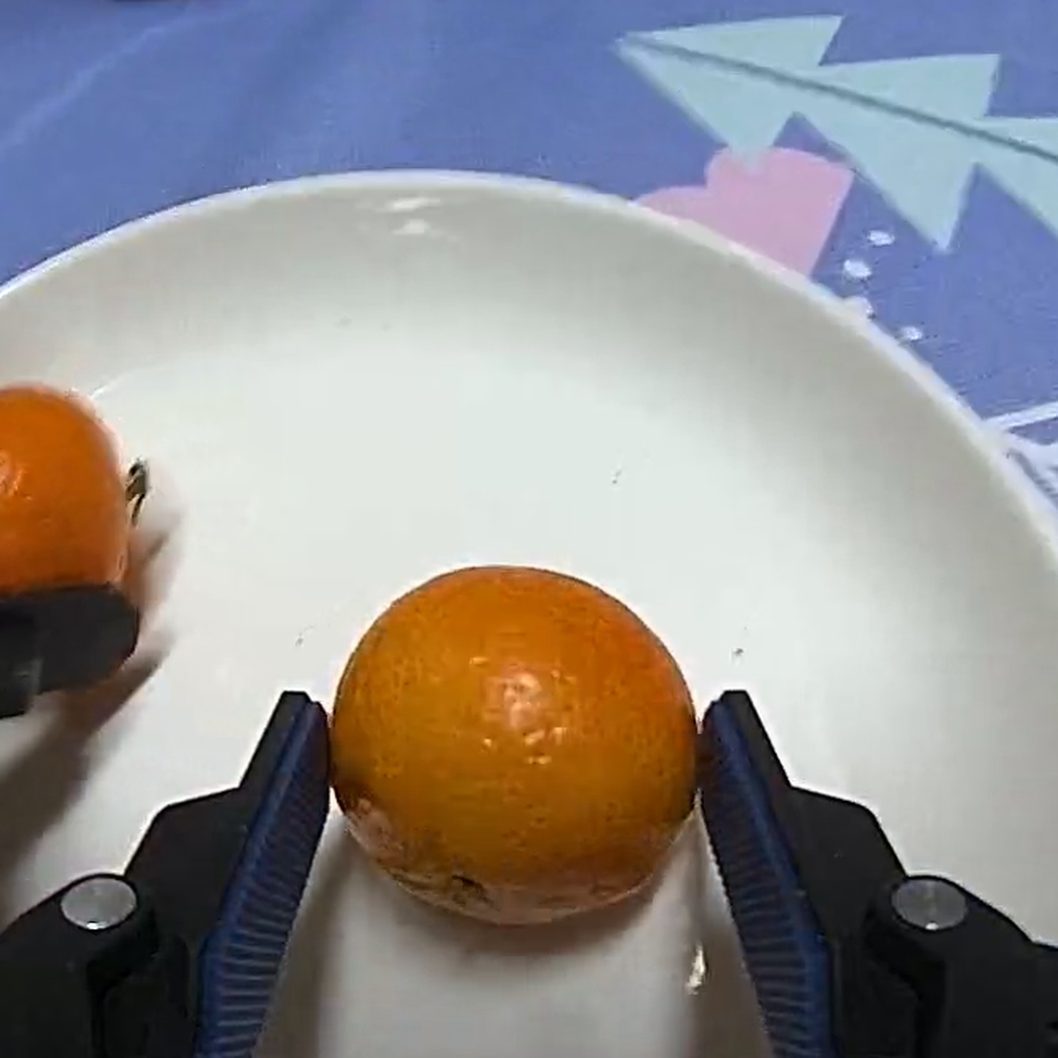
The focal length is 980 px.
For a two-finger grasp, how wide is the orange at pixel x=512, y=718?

Around 4.3 centimetres.

